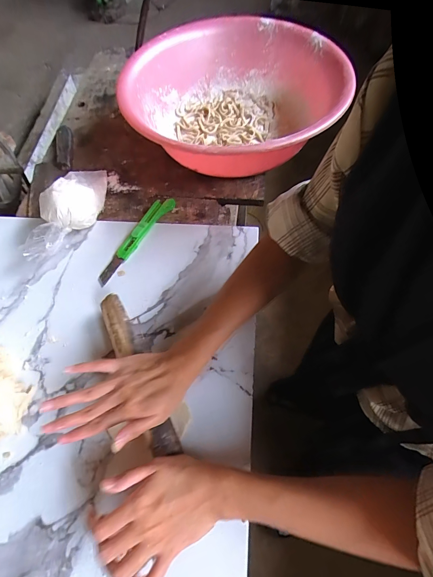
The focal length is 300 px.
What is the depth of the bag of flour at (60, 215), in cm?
52.2
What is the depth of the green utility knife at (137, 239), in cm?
51.8
